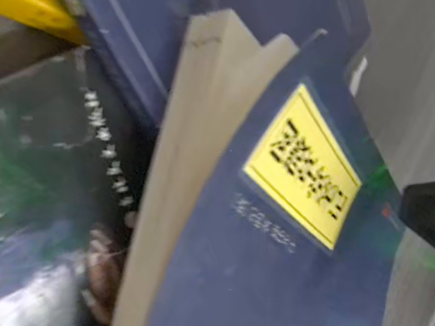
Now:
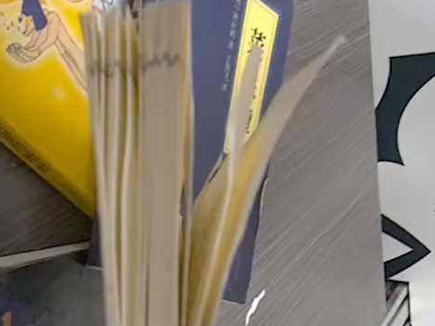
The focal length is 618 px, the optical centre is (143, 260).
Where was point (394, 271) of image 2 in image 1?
out of view
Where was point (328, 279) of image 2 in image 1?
out of view
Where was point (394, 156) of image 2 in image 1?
out of view
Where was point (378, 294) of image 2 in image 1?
out of view
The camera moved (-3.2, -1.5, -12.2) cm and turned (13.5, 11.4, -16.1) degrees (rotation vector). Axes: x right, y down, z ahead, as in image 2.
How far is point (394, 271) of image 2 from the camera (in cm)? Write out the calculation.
In image 1: out of view, so can't triangulate
Depth ≈ 76.0 cm
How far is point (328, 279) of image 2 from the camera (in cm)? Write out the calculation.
In image 1: out of view, so can't triangulate
Depth ≈ 57.1 cm
